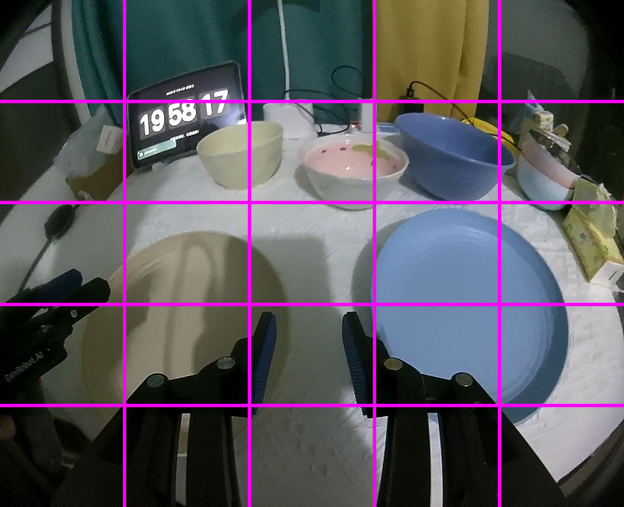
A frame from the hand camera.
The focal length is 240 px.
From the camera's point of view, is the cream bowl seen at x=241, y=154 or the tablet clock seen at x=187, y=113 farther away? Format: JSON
{"estimate": "tablet clock"}
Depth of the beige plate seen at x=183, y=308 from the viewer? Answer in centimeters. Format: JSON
{"estimate_cm": 18.5}
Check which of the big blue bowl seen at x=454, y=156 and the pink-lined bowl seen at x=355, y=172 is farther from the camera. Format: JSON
{"estimate": "pink-lined bowl"}
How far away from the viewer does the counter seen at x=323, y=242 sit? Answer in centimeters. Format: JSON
{"estimate_cm": 23.5}
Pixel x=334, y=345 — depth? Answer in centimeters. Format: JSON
{"estimate_cm": 16.5}
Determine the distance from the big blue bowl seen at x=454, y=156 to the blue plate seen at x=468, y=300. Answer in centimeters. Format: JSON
{"estimate_cm": 13.7}
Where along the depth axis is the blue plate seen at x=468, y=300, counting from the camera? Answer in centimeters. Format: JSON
{"estimate_cm": 16.9}
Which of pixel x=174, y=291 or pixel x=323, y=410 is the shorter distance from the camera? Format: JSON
{"estimate": "pixel x=323, y=410"}
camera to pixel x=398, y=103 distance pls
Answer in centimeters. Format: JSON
{"estimate_cm": 36.5}
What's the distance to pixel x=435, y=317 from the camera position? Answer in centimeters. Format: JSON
{"estimate_cm": 16.5}
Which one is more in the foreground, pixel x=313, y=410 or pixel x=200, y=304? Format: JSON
{"estimate": "pixel x=313, y=410"}
